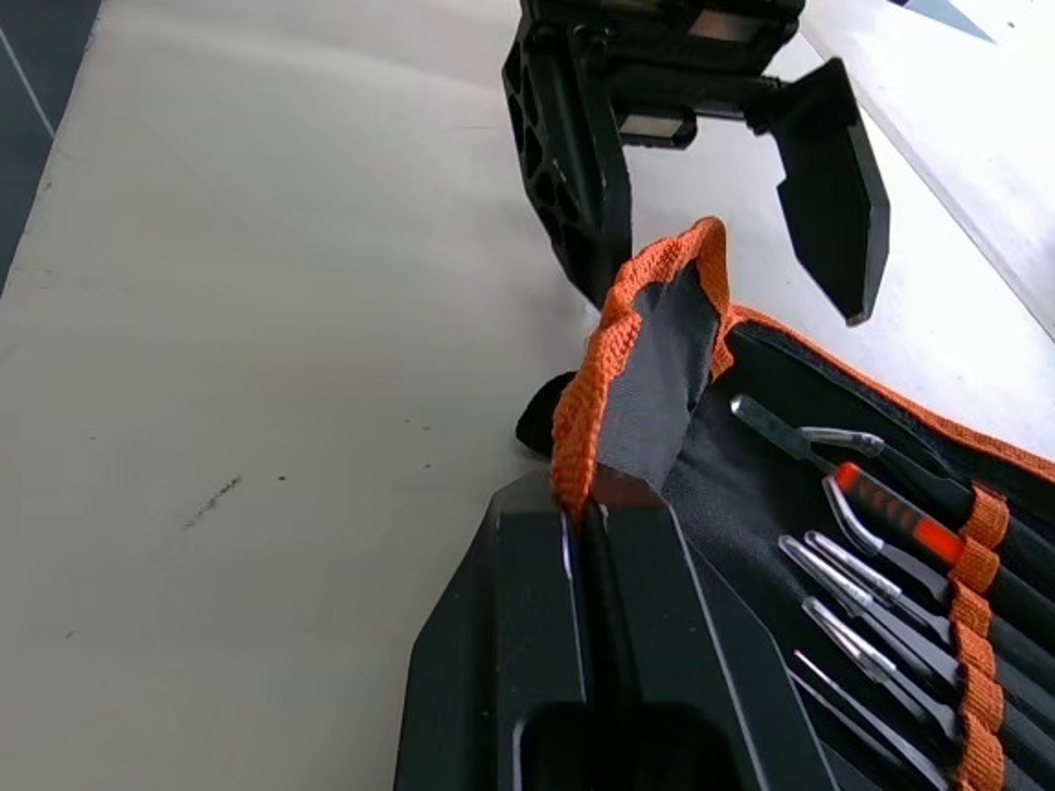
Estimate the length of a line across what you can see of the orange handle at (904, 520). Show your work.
Real size ≈ 3.5 cm
Edges: (835, 473), (958, 557)
Size in pixels = √((958 - 835)² + (557 - 473)²) = 149 px
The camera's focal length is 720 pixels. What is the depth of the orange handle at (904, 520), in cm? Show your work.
Distance = focal length · real size / size in pixels = 720 · 3.5 / 149 = 16.9 cm
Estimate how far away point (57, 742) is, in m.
0.103
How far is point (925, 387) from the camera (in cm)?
22.8
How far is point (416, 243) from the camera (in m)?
0.199
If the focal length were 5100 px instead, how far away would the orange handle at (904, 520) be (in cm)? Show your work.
Distance = focal length · real size / size in pixels = 5100 · 3.5 / 149 = 119.8 cm
